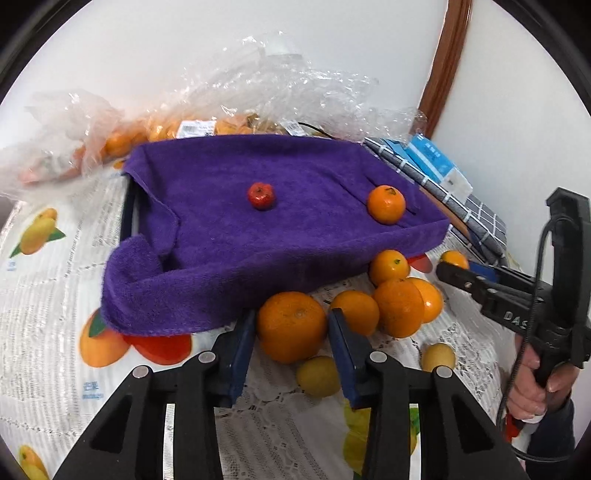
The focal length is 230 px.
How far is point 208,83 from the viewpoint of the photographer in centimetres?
28.8

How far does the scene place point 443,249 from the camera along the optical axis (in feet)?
0.82

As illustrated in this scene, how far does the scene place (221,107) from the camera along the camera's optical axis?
303mm

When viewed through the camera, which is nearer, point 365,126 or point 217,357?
point 217,357

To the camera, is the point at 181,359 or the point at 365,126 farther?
the point at 365,126

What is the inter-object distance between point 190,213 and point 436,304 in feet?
0.70

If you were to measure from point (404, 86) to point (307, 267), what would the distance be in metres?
0.66

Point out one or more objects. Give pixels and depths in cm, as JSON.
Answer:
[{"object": "large orange", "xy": [291, 326], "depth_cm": 10.9}, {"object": "tray", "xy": [271, 234], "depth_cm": 18.6}, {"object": "small red fruit", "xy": [260, 195], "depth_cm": 19.2}]

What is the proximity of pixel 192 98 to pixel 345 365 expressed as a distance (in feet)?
1.36

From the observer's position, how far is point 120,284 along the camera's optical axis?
0.09 meters

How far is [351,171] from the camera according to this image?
0.30 metres

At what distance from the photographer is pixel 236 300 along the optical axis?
0.389 feet

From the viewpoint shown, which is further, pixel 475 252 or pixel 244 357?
pixel 475 252

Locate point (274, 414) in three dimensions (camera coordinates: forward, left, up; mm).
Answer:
(100, 9, -84)

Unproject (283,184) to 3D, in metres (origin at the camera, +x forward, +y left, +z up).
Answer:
(0.247, 0.009, 0.082)

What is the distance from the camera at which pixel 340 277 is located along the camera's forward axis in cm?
16.1

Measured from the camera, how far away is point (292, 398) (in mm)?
108

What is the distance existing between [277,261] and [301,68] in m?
0.43
